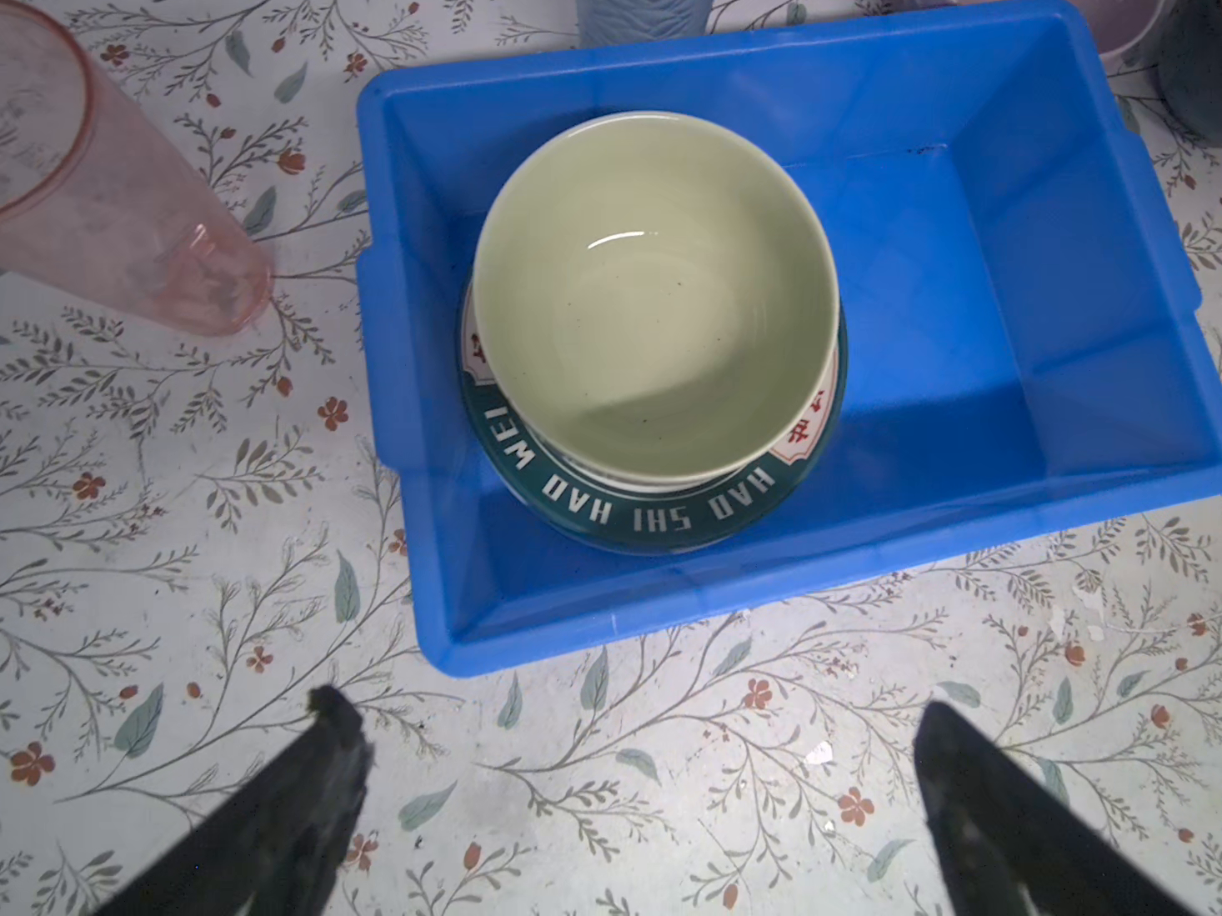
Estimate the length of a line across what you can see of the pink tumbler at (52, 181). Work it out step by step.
Actual span ≈ 7.6 cm
Edges: (16, 271), (99, 66)
Span in the image = √((99 - 16)² + (271 - 66)²) = 221 px
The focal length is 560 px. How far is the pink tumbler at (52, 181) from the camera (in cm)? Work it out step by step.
Distance from the camera = focal length × actual span / span in the image = 560 × 7.6 / 221 = 19.3 cm
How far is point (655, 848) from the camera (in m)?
0.290
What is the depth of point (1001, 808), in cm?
7.2
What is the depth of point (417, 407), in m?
0.225
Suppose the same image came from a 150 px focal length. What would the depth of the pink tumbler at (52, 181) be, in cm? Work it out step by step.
Distance from the camera = focal length × actual span / span in the image = 150 × 7.6 / 221 = 5.2 cm
